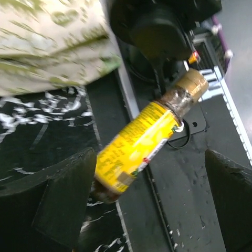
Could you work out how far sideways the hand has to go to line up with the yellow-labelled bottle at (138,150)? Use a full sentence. The lateral shift required before the jaws line up with the yellow-labelled bottle at (138,150) is 13 mm to the left.
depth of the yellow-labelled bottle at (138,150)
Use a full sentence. From the look of it, the yellow-labelled bottle at (138,150) is 182 mm from the camera.
